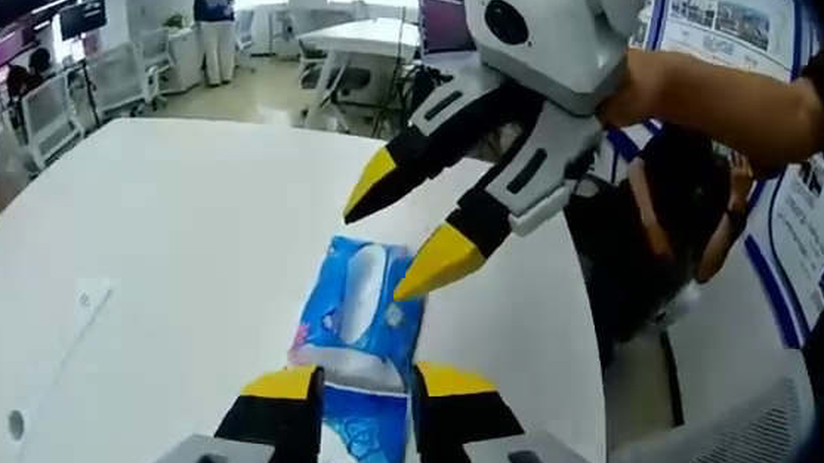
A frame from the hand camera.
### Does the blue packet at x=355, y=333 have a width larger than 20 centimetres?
Nope.

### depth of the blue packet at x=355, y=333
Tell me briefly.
Looking through the camera, the blue packet at x=355, y=333 is about 0.228 metres away.

